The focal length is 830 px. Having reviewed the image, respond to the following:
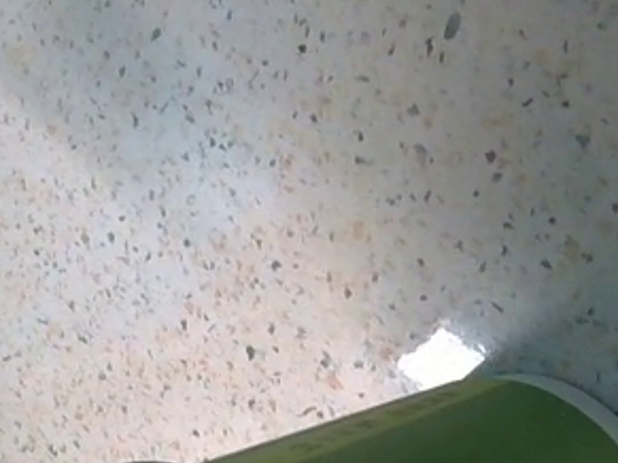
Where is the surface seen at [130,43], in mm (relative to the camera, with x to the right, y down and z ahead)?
(-54, -56, 255)

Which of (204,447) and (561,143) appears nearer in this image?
(561,143)

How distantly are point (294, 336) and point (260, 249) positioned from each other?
0.086 ft

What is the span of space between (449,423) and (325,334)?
0.08 m

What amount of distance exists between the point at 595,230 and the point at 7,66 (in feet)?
0.70

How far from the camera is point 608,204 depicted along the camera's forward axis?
17.5 centimetres

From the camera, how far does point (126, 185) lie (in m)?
0.27

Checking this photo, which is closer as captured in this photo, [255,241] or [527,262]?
[527,262]

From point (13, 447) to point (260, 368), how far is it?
153mm

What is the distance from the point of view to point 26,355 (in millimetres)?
316

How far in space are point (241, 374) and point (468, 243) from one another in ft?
0.28

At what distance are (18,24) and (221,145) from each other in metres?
0.10

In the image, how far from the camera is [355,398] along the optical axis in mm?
220

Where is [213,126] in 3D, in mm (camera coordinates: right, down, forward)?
(-27, -29, 238)

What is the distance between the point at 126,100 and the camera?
26.0 cm

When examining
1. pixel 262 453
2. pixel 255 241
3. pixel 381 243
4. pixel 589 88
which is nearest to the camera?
pixel 262 453

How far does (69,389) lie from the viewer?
0.989 feet

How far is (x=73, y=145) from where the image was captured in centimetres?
27.9

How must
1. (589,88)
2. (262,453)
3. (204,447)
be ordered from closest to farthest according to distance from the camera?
(262,453)
(589,88)
(204,447)

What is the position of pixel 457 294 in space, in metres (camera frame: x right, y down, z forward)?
(0.034, 0.015, 0.198)

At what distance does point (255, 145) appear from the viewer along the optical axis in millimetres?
230

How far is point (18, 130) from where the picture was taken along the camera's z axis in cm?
29.8

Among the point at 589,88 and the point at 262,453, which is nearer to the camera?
the point at 262,453
